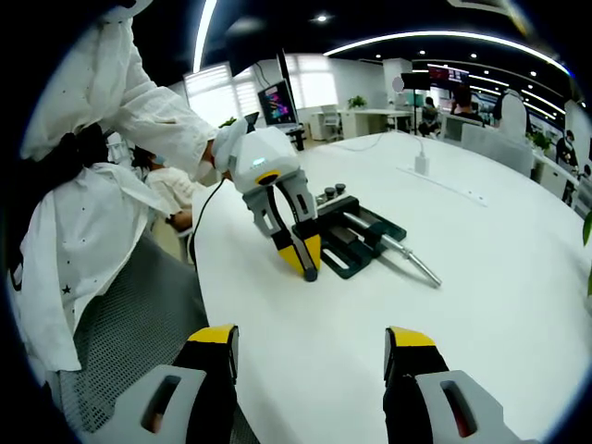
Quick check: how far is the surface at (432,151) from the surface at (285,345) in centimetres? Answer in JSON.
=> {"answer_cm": 87.4}
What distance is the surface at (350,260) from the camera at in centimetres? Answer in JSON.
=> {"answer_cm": 26.1}
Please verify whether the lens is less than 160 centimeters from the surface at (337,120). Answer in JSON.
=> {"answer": false}
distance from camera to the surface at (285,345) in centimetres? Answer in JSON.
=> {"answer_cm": 18.7}
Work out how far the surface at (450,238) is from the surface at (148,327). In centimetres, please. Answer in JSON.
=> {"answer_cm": 45.3}
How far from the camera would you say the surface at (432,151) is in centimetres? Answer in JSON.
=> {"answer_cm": 65.4}
